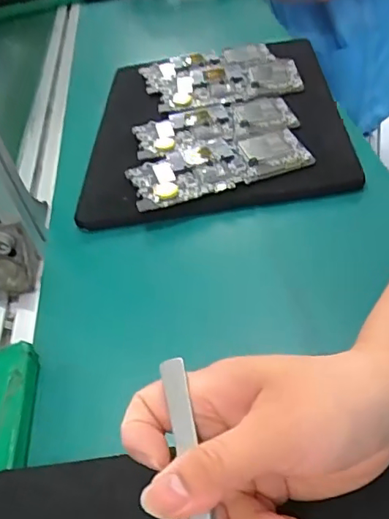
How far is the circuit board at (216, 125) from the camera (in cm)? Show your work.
Endpoints: (137, 143), (290, 108)
Physical size ≈ 15.7 cm
Size in the image = √((290 − 137)² + (143 − 108)²) = 157 px
Focal length ≈ 540 px
Distance = focal length × physical size ÷ size in the image = 540 × 15.7 ÷ 157 = 54.0 cm
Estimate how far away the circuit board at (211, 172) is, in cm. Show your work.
Endpoints: (135, 188), (301, 142)
Physical size ≈ 15.4 cm
Size in the image = √((301 − 135)² + (188 − 142)²) = 172 px
Distance = focal length × physical size ÷ size in the image = 540 × 15.4 ÷ 172 = 48.3 cm
